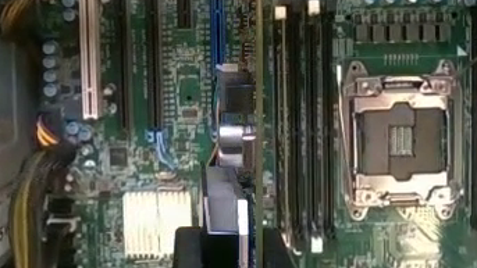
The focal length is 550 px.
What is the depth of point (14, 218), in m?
0.28
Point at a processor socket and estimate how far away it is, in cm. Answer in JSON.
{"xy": [401, 120], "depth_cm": 34.6}
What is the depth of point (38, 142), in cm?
33.2
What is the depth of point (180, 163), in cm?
35.7
